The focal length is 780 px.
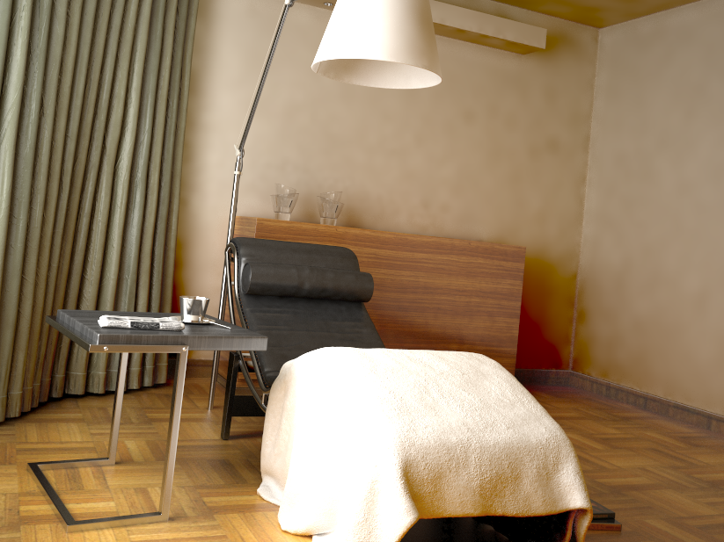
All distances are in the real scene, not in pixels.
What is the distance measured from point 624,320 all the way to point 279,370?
2.85 m

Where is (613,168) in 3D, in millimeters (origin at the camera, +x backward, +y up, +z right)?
(-5113, 682, 1670)

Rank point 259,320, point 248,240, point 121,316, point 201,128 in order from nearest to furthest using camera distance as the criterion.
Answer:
point 121,316, point 259,320, point 248,240, point 201,128

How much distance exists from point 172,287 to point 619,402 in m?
2.81

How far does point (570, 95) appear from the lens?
523cm

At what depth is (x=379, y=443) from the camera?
1.99m

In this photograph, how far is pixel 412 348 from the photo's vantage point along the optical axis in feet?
14.3

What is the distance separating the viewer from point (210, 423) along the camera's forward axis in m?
3.38

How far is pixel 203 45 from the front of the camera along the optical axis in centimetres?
416

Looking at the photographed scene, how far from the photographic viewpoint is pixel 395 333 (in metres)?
4.31

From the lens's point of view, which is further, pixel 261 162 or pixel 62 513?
pixel 261 162

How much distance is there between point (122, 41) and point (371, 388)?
2193 mm

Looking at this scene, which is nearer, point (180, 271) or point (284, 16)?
point (284, 16)

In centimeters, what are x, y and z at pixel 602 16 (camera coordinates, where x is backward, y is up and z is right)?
(-500, 168, 159)

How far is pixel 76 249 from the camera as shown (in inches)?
135

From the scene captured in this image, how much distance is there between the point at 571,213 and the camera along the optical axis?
17.4ft

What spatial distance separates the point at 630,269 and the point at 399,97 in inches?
71.7

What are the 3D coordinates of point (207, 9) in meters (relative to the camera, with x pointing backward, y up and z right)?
(-4.15, 1.44, -0.85)

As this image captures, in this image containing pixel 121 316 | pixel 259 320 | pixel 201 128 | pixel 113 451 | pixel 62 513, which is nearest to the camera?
pixel 62 513

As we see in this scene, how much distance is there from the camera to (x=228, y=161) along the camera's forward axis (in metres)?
4.28

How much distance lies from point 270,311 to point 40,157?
1.09 m

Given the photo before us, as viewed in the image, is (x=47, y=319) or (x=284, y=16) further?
(x=284, y=16)

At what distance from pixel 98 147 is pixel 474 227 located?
2476 millimetres
